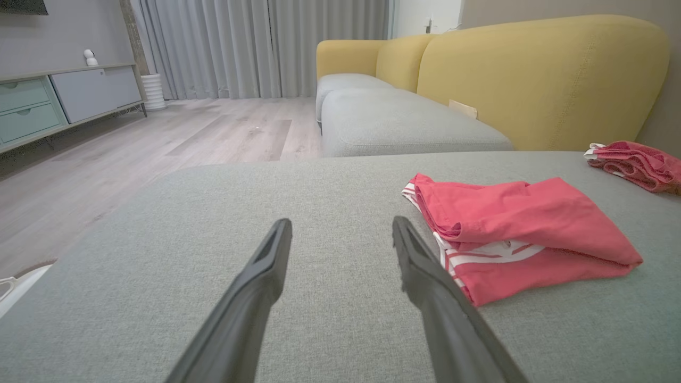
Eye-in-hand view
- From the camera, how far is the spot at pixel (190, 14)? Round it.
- Its depth is about 3.07 meters.
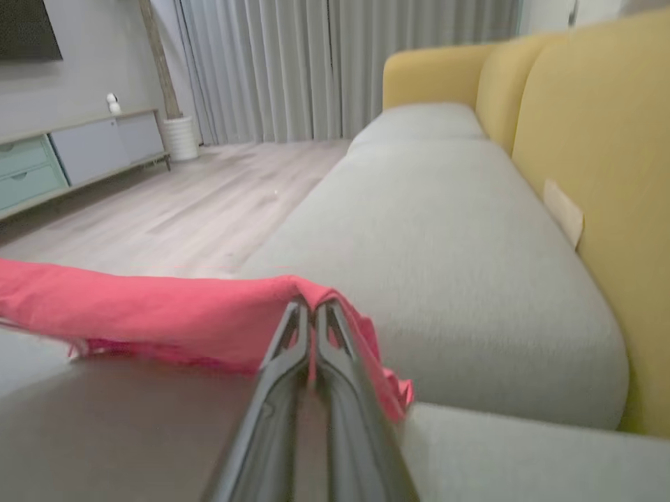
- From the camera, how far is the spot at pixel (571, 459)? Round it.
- Its depth is about 0.24 meters.
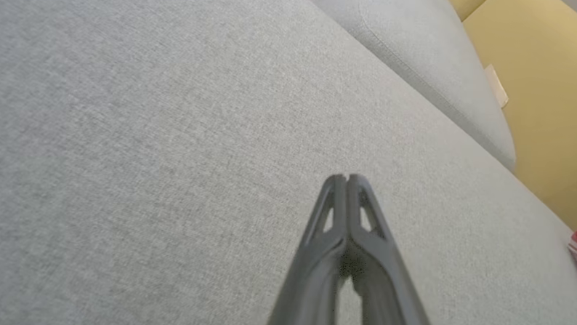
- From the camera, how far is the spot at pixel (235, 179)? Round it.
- Its depth is about 0.20 meters.
